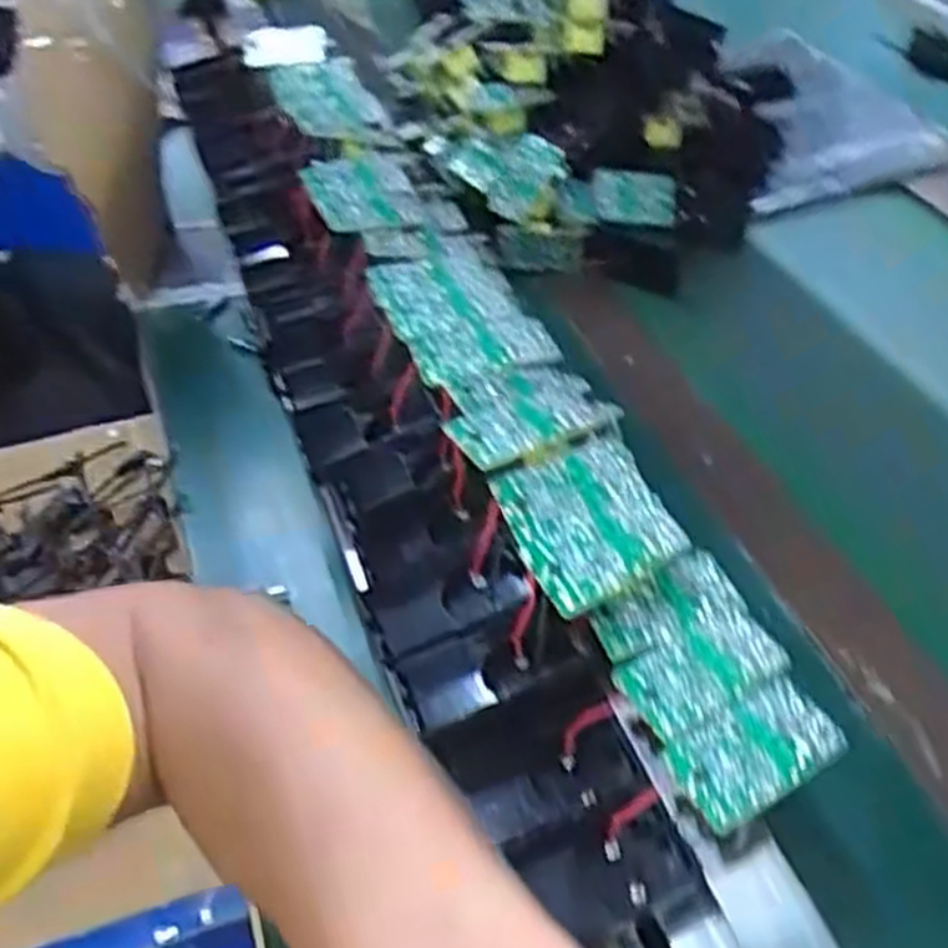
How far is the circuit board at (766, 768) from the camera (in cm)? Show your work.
Edge pixels: (682, 799), (819, 707)
Actual span: about 6.2 cm
Apparent span = sqrt((819 - 682)^2 + (799 - 707)^2) = 165 px
Focal length: about 990 px
Depth = focal length * actual span / apparent span = 990 * 6.2 / 165 = 37.2 cm
